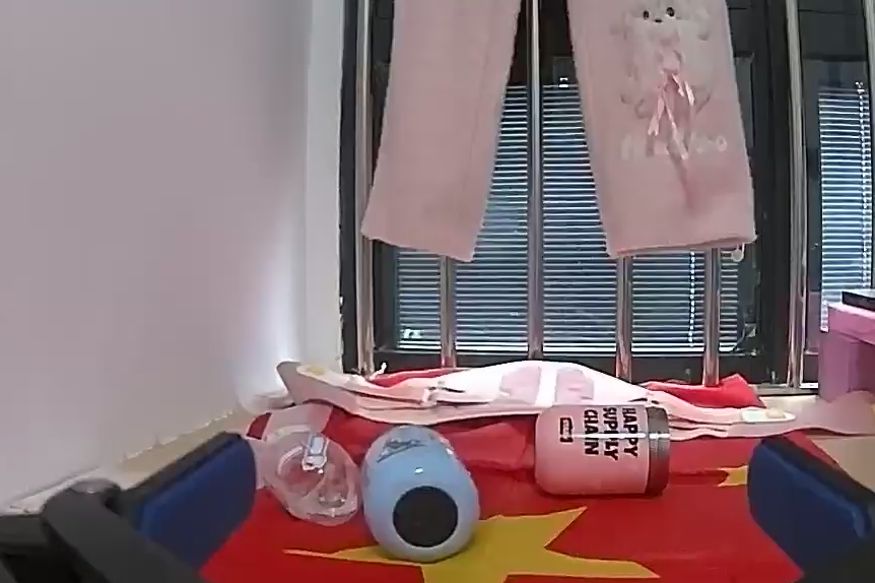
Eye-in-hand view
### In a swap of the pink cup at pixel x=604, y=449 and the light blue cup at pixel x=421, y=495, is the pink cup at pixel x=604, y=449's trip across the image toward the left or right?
left

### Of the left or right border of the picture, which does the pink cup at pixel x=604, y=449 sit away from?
left

